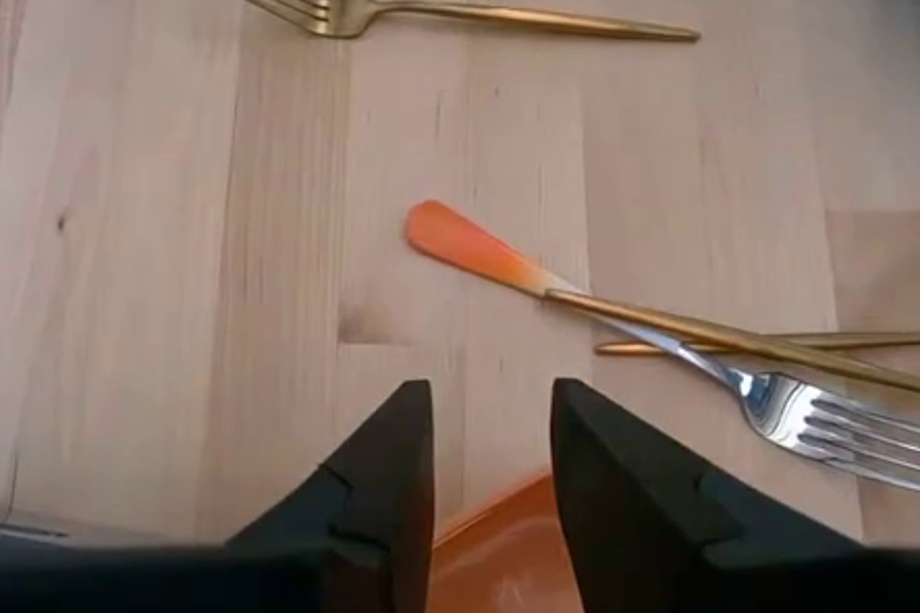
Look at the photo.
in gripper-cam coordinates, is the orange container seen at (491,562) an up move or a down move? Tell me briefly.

Should be down.

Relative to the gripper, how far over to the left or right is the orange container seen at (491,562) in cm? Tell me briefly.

Roughly 1.4 centimetres to the right for the orange container seen at (491,562).

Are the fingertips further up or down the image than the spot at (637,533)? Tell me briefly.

In the image, the fingertips appear further up.

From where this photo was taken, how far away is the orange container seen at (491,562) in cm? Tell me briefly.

Roughly 23.3 centimetres.

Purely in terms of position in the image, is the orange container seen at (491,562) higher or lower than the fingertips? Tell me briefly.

The orange container seen at (491,562) is lower in the image.

